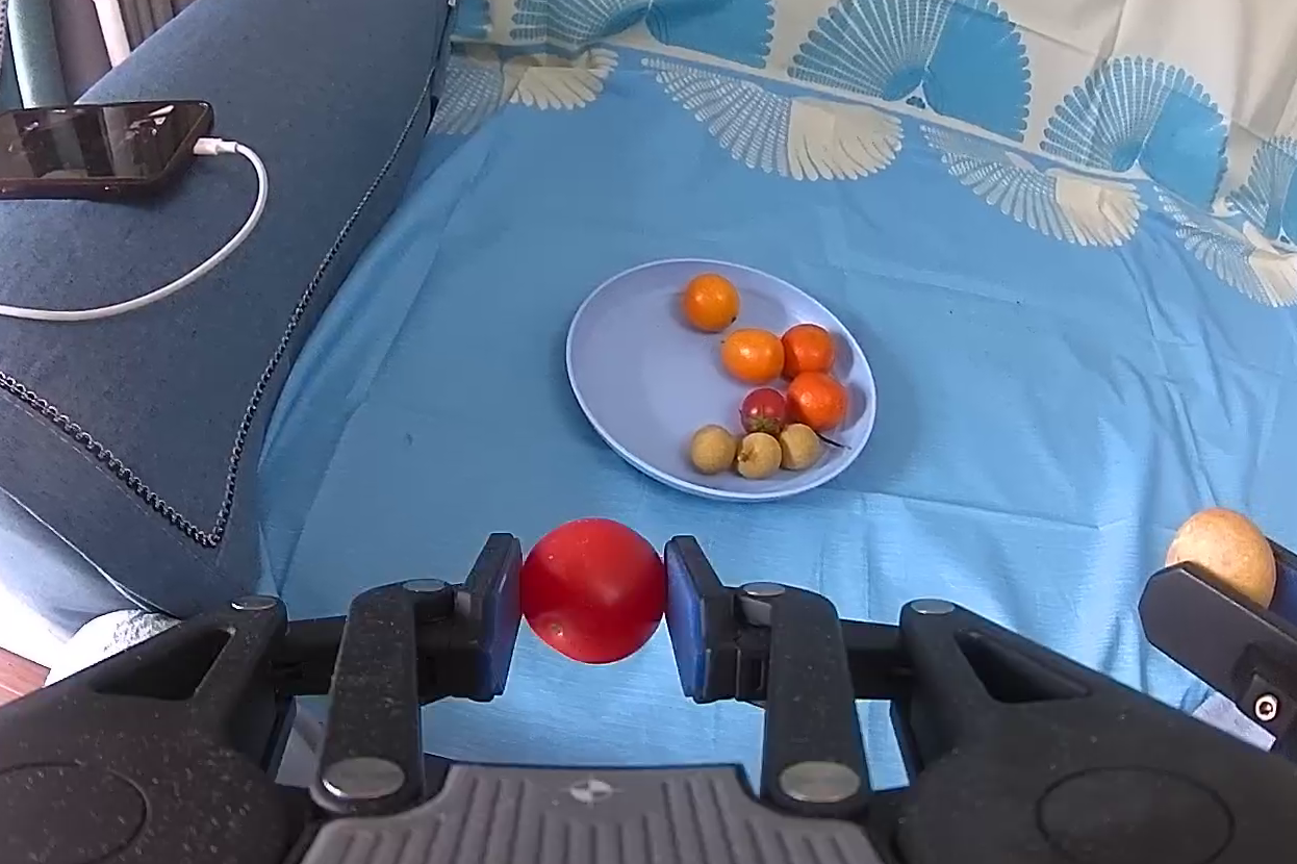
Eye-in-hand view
Q: With the phone as reference, answer right or left: where is the small red round fruit at [592, 583] in the image?
A: Right
Q: Does the plate at [650, 381] have to move farther from or closer to the camera to get to the phone?
A: Closer
Q: Compared to the blue cloth at [1066, 396], does the phone lie to the left or the right in this wrist-camera image?
A: Left
Q: which way does the plate at [650, 381] need to move to get to the phone? left or right?
A: Left
Q: Would you say the plate at [650, 381] is narrower than 6 inches?
A: No
Q: would the phone travel farther from the camera or closer to it on its way to the small red round fruit at [592, 583]?
A: Closer
